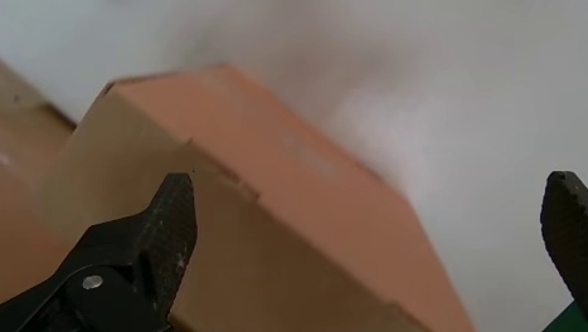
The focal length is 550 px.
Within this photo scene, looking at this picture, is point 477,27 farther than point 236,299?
Yes

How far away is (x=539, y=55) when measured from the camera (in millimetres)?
407

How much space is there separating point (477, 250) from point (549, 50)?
17.0 centimetres

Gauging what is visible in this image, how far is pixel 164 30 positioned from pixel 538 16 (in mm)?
278

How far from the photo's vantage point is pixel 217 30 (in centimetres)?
40.2

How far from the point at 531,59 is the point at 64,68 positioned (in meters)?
0.350

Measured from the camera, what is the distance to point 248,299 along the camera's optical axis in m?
0.196

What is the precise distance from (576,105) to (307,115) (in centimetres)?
21.0

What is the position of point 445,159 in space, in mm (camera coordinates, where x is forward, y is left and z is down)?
(430, -121, -5)

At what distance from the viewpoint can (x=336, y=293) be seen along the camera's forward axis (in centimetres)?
19.3

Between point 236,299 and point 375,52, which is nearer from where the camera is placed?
point 236,299

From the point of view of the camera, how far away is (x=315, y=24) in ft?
1.318

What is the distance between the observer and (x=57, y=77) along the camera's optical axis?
1.346 ft

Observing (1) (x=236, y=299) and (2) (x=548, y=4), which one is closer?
(1) (x=236, y=299)

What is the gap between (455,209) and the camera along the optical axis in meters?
0.441

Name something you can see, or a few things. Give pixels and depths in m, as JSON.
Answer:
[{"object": "small box", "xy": [292, 252], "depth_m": 0.191}]

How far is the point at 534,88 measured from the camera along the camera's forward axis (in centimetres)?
41.4

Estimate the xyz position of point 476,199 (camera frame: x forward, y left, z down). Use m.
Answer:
(0.439, -0.149, 0.027)
